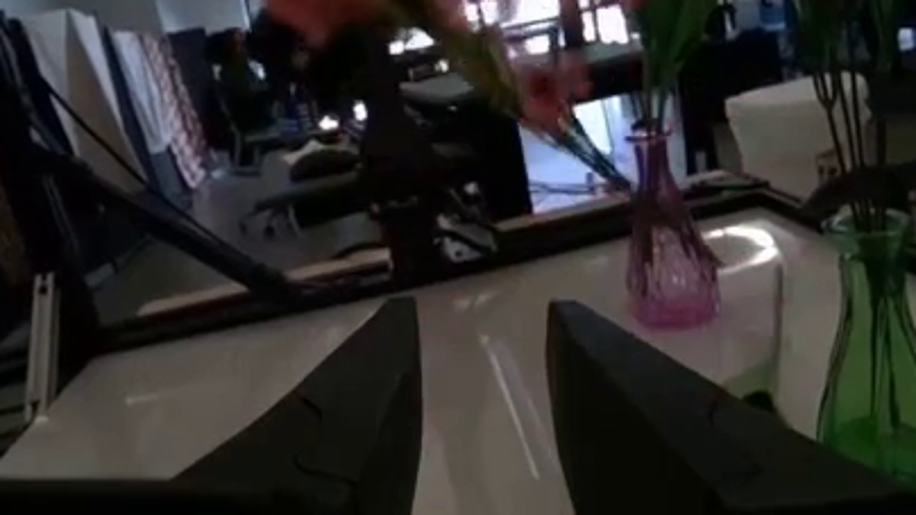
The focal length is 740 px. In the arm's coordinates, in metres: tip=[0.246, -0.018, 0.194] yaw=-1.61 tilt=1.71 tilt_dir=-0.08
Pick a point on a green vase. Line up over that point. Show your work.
Green vase: pixel (889, 416)
Spot straight below the gripper: below the picture
Error right in the picture ≈ 0.173 m
Error up in the picture ≈ 0.205 m
Picture right, in the arm's axes = (cos(yaw), sin(yaw)) = (cos(-1.61), sin(-1.61)) = (-0.039, -0.999)
Picture up, in the arm's axes = (-sin(yaw), cos(yaw)) = (0.999, -0.039)
Move = error right × picture right + error up × picture up = 0.173 × (-0.039, -0.999) + 0.205 × (0.999, -0.039) = (0.198, -0.181) m
New position = tip + move = (0.246, -0.018) + (0.198, -0.181) = (0.444, -0.199) m
Distance to move = √(0.198² + (-0.181)²) = 0.268 m
Lined up to begin with (within 0.02 m)? 0.268 ≥ 0.02, so no
